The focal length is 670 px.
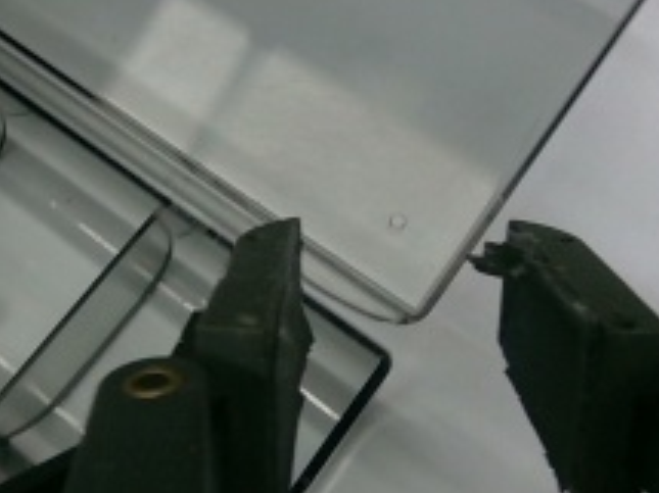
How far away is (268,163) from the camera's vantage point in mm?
178

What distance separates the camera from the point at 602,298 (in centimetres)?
7.6

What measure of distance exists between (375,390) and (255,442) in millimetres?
90

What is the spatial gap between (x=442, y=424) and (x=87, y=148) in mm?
117

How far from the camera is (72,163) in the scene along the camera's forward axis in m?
0.180

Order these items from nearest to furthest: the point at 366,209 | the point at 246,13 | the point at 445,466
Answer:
the point at 445,466, the point at 366,209, the point at 246,13

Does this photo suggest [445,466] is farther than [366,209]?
No

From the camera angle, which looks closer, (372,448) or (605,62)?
(372,448)

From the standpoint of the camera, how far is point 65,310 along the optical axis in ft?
0.548

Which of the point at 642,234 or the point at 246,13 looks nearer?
the point at 642,234

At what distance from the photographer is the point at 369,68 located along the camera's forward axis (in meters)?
0.186

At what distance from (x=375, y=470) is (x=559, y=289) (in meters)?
0.089

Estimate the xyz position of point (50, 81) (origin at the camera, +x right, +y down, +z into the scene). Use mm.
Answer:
(-78, -47, 188)

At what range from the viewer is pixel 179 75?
0.188 meters

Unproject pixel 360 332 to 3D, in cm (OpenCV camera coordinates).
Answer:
(0.8, 2.1, 16.3)

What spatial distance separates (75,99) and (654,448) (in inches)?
6.65

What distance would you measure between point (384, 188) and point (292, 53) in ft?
0.160

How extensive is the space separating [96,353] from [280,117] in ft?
0.253

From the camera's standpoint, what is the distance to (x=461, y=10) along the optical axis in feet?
0.624

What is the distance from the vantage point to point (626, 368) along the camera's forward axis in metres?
0.069

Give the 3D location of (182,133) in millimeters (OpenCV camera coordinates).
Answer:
(-40, -31, 182)

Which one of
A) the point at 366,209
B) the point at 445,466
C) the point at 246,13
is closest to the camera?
the point at 445,466

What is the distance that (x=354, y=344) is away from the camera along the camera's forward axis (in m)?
0.161
